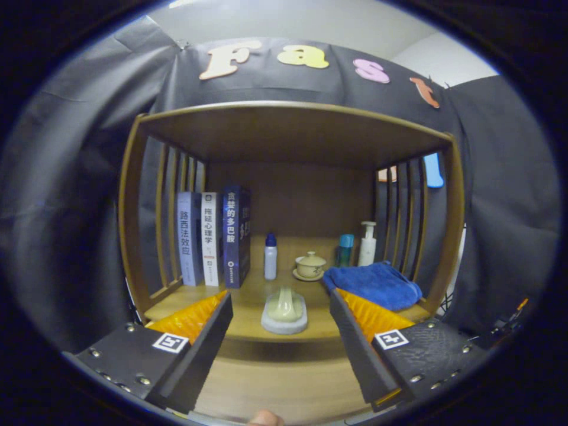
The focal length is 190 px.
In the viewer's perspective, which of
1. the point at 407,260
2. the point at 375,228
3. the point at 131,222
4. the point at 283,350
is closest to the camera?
the point at 131,222

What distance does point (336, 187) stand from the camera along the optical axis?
1.913 feet

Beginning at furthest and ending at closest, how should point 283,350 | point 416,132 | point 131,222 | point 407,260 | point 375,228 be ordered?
point 375,228 > point 407,260 > point 283,350 > point 416,132 > point 131,222

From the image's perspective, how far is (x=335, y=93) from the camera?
2.062 ft

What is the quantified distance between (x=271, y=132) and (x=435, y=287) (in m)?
0.47

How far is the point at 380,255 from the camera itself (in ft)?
1.67

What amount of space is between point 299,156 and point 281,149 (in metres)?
0.07

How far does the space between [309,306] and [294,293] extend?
0.235 feet

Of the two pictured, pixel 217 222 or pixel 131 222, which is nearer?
pixel 131 222

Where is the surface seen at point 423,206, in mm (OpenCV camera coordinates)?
(304, -21, 341)

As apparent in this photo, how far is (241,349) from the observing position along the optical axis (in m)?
0.30

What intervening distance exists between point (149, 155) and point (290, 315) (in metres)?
0.72

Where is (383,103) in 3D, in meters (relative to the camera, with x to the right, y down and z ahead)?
(0.431, -0.555, 0.629)

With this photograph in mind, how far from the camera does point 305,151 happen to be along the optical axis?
456 mm

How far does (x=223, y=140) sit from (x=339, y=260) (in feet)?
1.49

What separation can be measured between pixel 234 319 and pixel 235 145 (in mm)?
413

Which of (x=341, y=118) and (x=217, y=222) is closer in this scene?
(x=341, y=118)

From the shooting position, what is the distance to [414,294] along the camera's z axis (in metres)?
0.28

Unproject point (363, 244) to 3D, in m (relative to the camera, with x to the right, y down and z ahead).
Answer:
(0.227, 0.099, 0.513)

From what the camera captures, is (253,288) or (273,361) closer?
(273,361)

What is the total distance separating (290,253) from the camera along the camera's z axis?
0.58 meters

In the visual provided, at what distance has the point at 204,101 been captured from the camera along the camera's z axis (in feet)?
2.03

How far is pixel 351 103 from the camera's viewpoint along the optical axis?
629 millimetres
